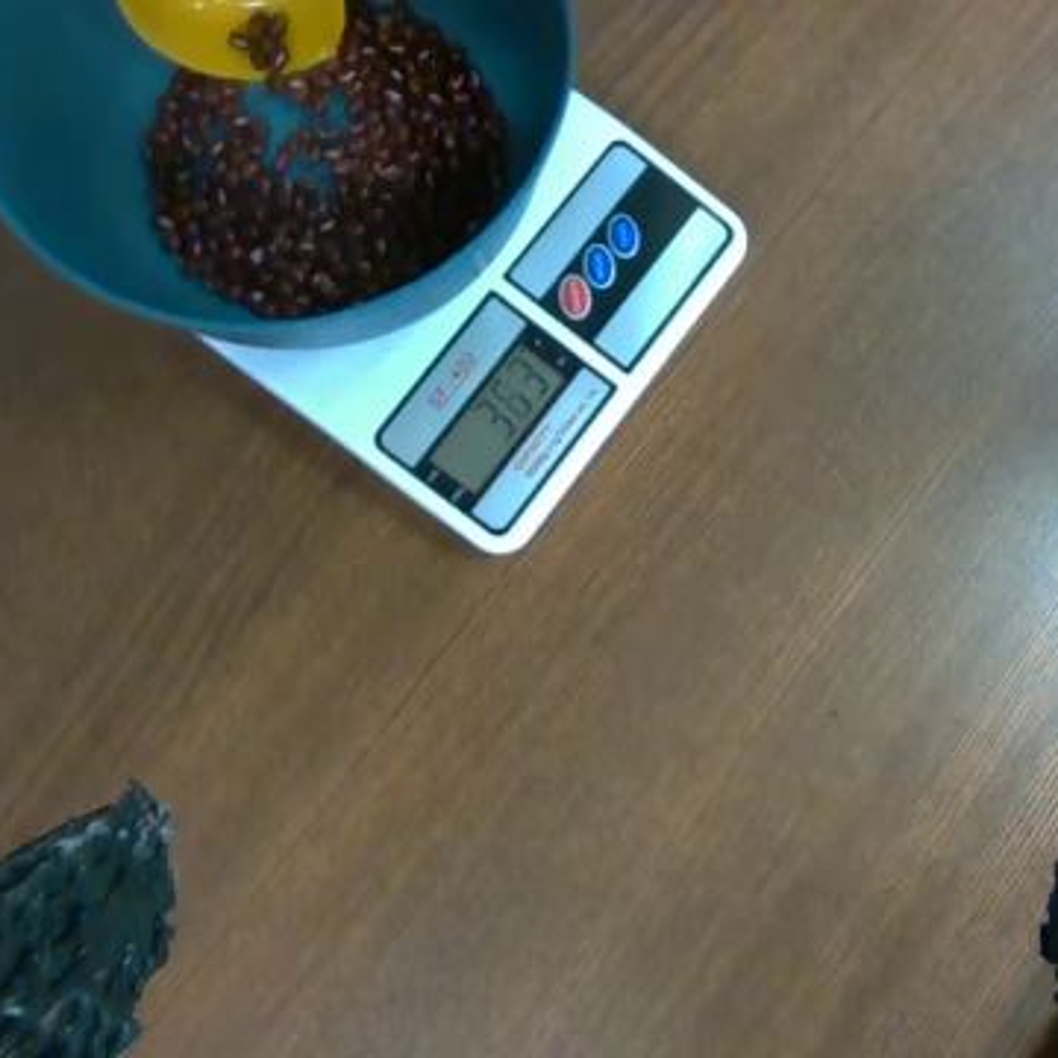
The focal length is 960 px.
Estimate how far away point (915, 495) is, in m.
0.352
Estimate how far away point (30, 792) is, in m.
0.321
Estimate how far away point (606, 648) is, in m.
0.338
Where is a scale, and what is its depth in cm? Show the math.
Pixel: (480, 401)
Endpoints: (356, 455), (612, 118)
Size in pixels = √((612 − 356)² + (455 − 118)²) = 423 px
True size ≈ 15.2 cm
Depth = focal length × true size ÷ size in pixels = 960 × 15.2 ÷ 423 = 34.5 cm
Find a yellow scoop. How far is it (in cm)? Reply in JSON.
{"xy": [204, 48], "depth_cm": 29.8}
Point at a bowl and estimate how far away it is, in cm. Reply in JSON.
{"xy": [54, 72], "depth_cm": 28.2}
